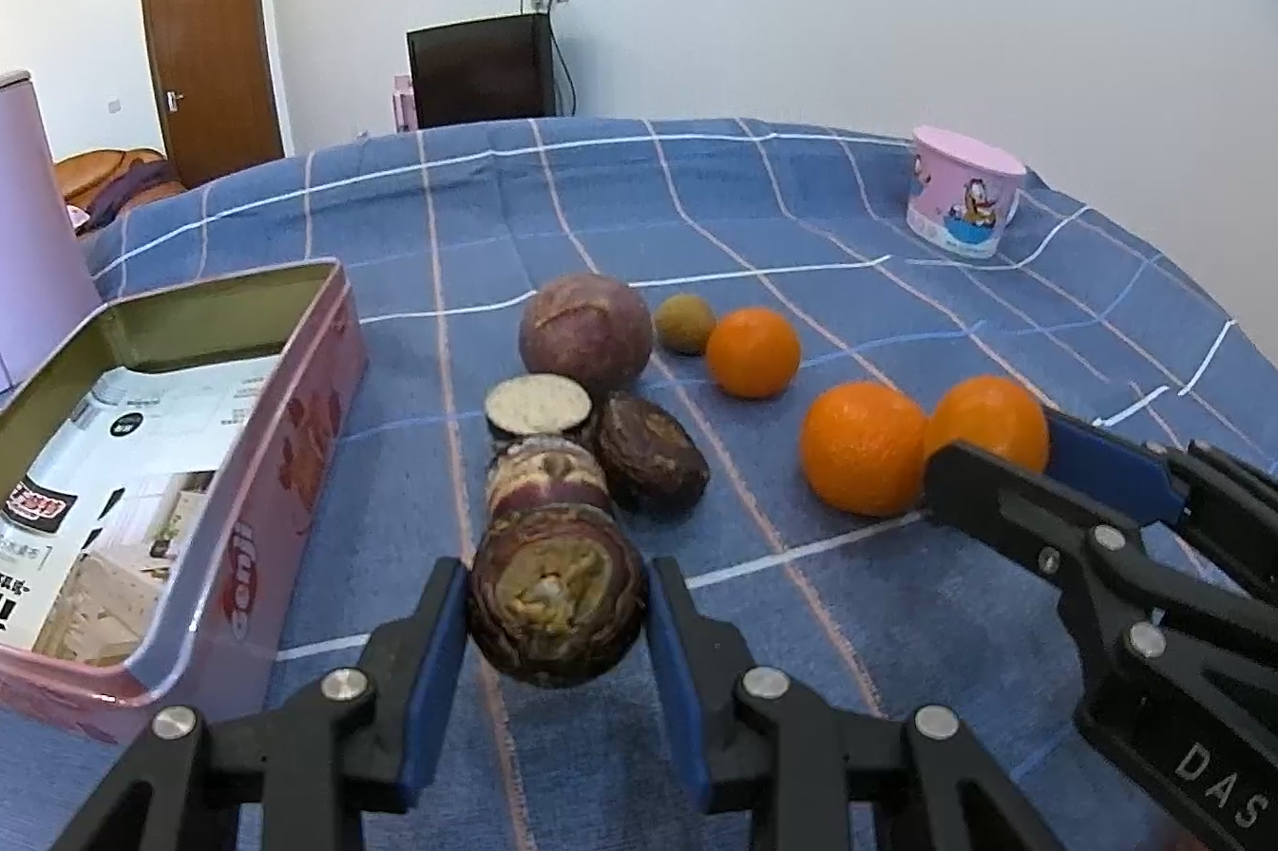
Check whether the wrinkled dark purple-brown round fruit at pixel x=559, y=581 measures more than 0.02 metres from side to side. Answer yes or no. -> Yes
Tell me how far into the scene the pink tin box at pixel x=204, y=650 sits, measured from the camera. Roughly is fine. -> 10 centimetres
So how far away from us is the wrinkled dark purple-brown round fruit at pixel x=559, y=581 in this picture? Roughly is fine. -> 10 centimetres
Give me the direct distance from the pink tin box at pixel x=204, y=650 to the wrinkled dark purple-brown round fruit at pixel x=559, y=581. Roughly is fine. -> 8 centimetres
